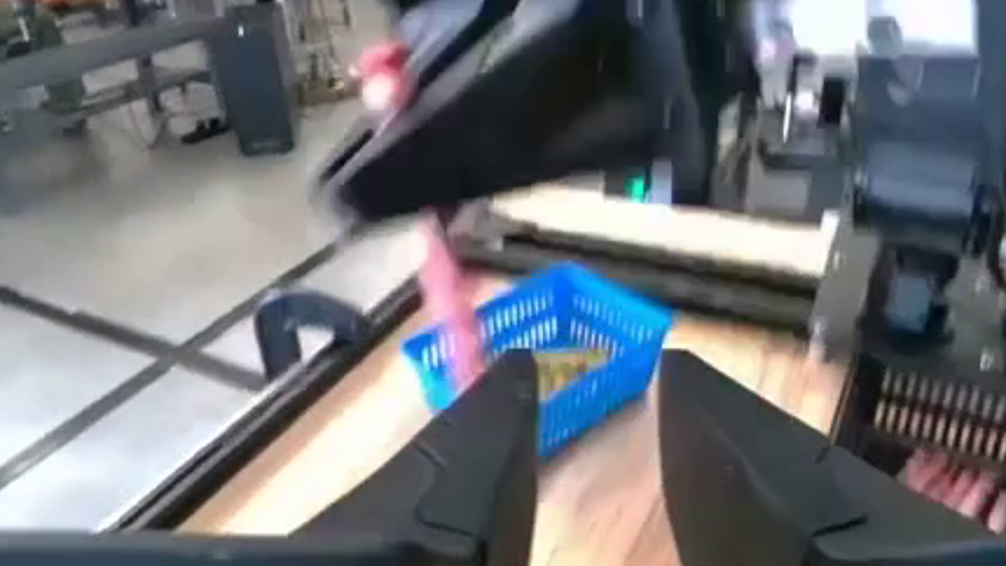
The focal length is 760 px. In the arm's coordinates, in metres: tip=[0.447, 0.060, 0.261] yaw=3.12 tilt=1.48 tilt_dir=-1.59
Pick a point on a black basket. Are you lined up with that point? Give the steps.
Black basket: at (986, 417)
Spot straight below the gripper: below the image
Gap right in the image: about 0.244 m
Gap up in the image: about 0.272 m
Image right, in the arm's axes = (cos(yaw), sin(yaw)) = (cos(3.12), sin(3.12)) = (-1.000, 0.022)
Image up, in the arm's axes = (-sin(yaw), cos(yaw)) = (-0.022, -1.000)
Move = gap right * image right + gap up * image up = 0.244 * (-1.000, 0.022) + 0.272 * (-0.022, -1.000) = (-0.250, -0.267) m
Target = tip + move = (0.447, 0.060) + (-0.250, -0.267) = (0.197, -0.207) m
Length of the move = sqrt((-0.250)^2 + (-0.267)^2) = 0.366 m
Lined up (within 0.02 m)? 0.366 >= 0.02, so no
